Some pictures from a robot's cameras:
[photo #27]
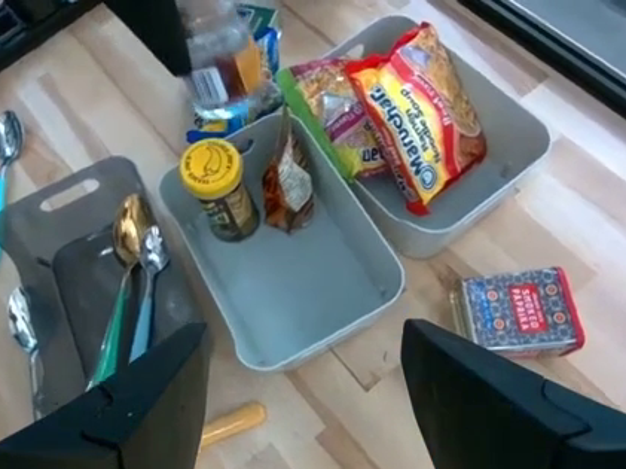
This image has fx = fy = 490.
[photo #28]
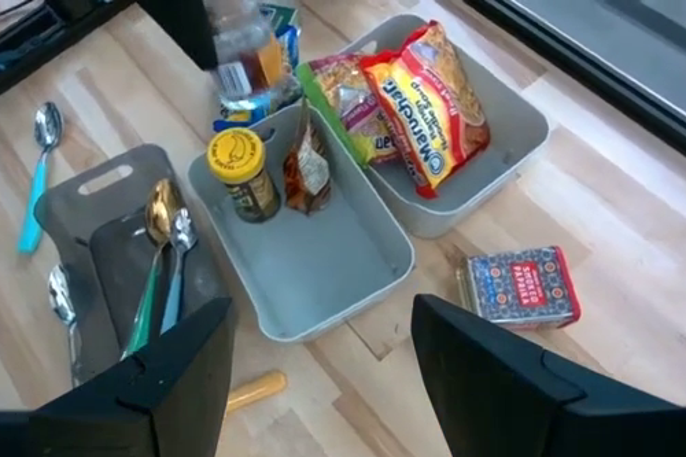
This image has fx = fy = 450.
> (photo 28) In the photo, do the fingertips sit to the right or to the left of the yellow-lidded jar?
right
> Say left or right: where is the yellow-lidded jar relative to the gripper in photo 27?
left
